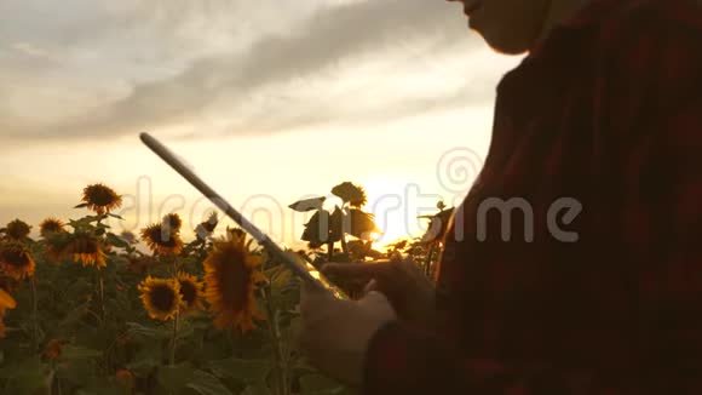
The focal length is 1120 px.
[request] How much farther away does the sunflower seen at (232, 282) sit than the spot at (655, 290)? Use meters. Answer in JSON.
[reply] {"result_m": 0.70}
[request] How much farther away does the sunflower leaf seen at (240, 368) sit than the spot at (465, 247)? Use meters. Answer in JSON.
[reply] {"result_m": 0.81}
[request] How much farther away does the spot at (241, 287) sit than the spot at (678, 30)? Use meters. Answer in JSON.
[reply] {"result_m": 0.63}
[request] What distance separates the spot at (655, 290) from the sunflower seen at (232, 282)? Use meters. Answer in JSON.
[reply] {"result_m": 0.91}
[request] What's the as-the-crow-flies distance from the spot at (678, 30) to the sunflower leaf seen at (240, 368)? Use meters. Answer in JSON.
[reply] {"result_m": 1.32}
